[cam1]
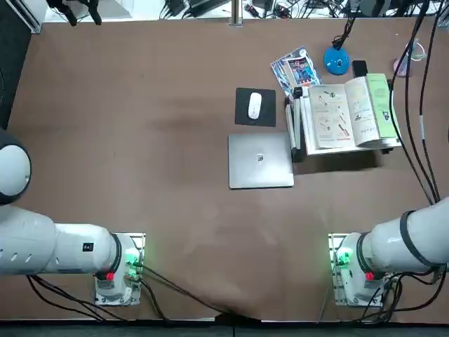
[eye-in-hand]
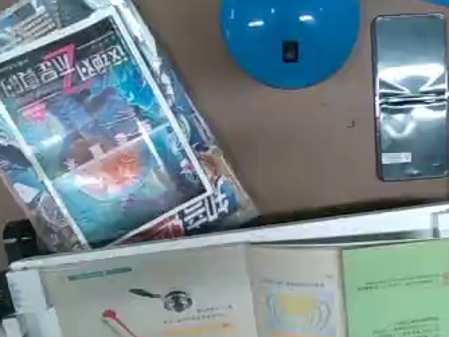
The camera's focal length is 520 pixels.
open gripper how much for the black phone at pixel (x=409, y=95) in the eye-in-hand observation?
The black phone at pixel (x=409, y=95) in the eye-in-hand observation has a width of 77 millimetres.

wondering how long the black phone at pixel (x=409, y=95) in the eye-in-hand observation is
At full length, the black phone at pixel (x=409, y=95) in the eye-in-hand observation measures close to 169 millimetres.

